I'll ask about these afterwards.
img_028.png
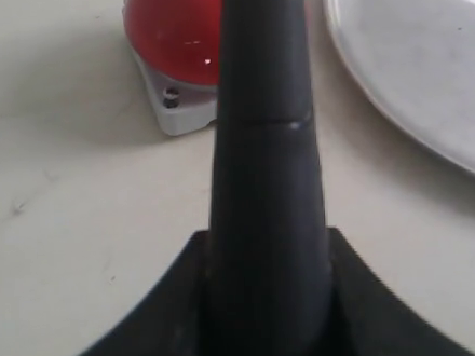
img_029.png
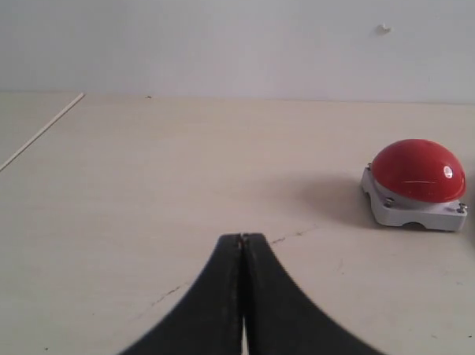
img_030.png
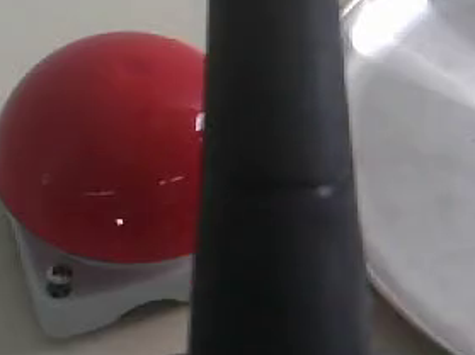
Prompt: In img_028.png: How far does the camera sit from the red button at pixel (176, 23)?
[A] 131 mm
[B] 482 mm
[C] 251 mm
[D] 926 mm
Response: C

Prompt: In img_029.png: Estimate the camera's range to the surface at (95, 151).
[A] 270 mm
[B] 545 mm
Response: B

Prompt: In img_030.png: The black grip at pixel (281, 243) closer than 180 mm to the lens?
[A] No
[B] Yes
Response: B

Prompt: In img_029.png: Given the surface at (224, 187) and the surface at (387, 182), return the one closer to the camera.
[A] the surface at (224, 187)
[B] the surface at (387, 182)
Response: B

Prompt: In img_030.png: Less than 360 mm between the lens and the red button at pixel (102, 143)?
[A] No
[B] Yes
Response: B

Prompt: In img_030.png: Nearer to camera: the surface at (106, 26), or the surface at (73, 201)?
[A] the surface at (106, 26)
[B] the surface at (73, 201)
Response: B

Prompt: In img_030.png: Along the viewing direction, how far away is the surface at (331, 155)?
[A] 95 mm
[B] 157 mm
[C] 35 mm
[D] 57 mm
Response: A

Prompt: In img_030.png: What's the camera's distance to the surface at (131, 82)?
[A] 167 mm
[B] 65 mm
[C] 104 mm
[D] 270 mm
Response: D

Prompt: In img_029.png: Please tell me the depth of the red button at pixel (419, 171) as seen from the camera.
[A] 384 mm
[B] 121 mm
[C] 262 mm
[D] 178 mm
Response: A

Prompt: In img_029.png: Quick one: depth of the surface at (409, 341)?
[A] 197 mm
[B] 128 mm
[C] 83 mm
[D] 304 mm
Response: D

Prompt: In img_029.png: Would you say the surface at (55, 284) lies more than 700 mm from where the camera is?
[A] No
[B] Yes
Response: A

